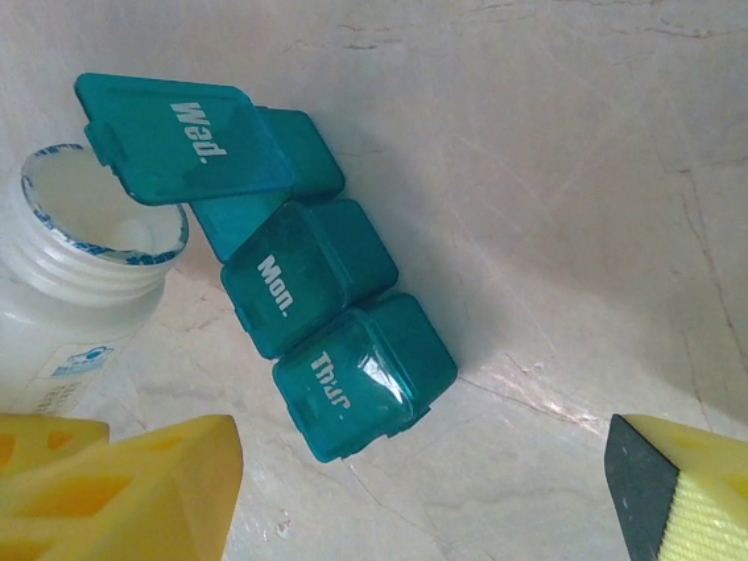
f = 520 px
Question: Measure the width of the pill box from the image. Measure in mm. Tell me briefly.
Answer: About 29mm, judging by the image.

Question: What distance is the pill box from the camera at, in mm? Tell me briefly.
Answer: 120mm, roughly.

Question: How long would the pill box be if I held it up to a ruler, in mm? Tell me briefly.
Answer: Roughly 42mm at its longest.

